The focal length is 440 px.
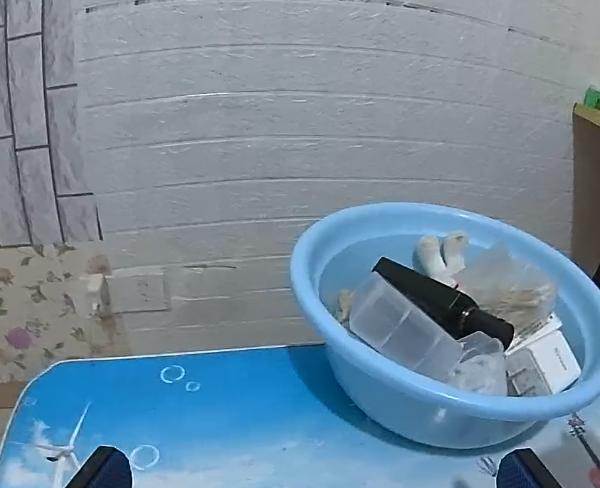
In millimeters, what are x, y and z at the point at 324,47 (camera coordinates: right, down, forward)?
(36, -309, 635)

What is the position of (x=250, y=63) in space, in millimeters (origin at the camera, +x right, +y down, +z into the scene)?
(-76, -281, 631)

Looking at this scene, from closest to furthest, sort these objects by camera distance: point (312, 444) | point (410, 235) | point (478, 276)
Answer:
point (312, 444), point (478, 276), point (410, 235)

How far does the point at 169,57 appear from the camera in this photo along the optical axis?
60.4 cm

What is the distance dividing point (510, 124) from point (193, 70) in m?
0.564

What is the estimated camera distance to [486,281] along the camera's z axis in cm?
35.2

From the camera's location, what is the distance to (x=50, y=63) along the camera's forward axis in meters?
0.564

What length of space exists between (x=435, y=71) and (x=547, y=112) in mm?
259

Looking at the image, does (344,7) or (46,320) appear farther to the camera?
(46,320)

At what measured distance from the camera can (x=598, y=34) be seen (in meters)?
0.650

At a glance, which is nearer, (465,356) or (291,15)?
(465,356)

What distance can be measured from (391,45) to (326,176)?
0.251 metres

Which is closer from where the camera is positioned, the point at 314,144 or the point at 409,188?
the point at 314,144

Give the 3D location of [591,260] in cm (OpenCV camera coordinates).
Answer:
(74.8, 1.0, 94.8)

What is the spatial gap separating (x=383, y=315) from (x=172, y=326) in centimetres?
71.5

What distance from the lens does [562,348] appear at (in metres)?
0.251

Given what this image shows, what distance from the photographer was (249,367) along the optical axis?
1.128 ft

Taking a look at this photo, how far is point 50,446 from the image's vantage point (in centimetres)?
25.9

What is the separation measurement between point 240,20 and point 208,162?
237 millimetres

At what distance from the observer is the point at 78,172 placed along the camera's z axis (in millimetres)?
664

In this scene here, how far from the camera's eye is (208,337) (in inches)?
34.87

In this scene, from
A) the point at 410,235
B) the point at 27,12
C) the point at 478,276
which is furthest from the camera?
the point at 27,12

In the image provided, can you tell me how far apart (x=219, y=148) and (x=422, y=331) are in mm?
550
